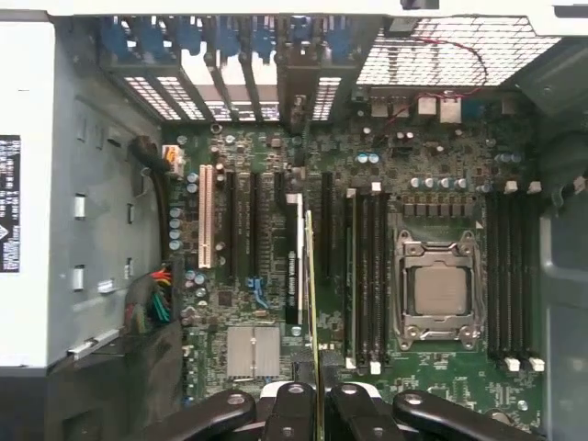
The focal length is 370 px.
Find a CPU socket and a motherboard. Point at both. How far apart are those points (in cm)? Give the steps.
CPU socket: pixel (437, 307), depth: about 30.7 cm
Motherboard: pixel (421, 202), depth: about 31.7 cm
Offset in the image plane: about 9.0 cm
Depth offset = 31.7 - 30.7 = 1.0 cm
Straight-line distance = sqrt(offset in the image plane^2 + depth offset^2) = sqrt(9.0^2 + 1.0^2) = 9.1 cm
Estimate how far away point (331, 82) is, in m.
0.229
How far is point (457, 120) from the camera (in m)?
0.290
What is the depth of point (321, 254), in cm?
31.1
